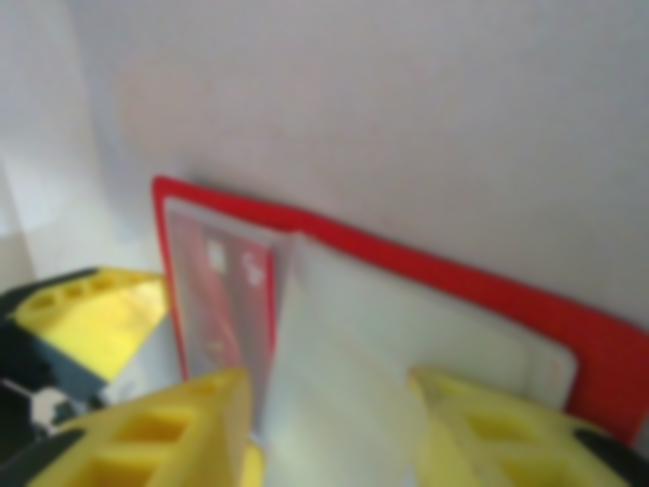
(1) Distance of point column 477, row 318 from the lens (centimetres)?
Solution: 8.1 cm.
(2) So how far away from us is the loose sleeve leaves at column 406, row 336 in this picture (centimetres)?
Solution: 9.4 cm.
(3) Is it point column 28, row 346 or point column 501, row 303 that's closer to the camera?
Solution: Point column 501, row 303.
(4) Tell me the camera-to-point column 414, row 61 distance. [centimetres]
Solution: 8.1 cm.
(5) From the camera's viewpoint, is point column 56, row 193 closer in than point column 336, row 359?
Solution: No.
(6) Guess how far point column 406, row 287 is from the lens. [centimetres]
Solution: 9.2 cm.
